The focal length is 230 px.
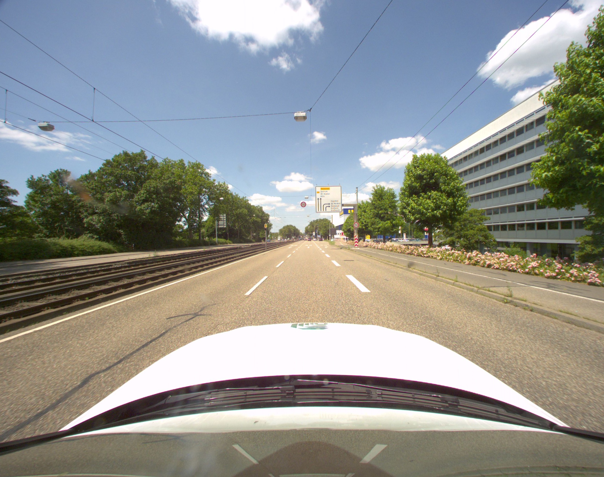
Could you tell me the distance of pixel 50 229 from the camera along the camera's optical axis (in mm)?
26925

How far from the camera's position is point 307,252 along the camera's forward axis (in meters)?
24.9

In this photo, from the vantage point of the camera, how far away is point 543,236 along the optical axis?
121 ft

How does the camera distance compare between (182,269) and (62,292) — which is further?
(182,269)

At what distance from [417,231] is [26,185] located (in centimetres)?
3998

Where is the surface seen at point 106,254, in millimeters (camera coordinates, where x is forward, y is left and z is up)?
(24941, 21994, -1922)

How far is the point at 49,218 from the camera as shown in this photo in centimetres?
2504

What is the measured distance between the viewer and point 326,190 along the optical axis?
97.8 feet

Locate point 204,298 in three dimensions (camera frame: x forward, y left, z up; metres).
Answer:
(6.09, 2.73, -1.62)

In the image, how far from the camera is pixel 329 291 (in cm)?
669

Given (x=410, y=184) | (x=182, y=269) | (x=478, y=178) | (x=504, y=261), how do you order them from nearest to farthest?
(x=504, y=261), (x=182, y=269), (x=410, y=184), (x=478, y=178)

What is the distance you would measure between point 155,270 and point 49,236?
31.8 metres

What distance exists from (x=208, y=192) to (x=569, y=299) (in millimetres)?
49700

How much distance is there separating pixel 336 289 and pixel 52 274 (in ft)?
42.1

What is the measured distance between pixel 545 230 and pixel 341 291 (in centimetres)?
4830

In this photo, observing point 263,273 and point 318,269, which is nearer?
point 263,273

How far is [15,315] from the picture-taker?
476 centimetres

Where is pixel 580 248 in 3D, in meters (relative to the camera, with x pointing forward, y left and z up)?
(17.58, -21.34, -0.90)

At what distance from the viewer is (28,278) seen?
9325 mm

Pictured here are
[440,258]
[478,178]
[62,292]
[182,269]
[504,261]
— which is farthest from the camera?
[478,178]

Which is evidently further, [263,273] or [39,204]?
[39,204]

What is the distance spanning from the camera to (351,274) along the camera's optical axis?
9630 millimetres

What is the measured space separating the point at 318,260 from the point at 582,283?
37.6 ft
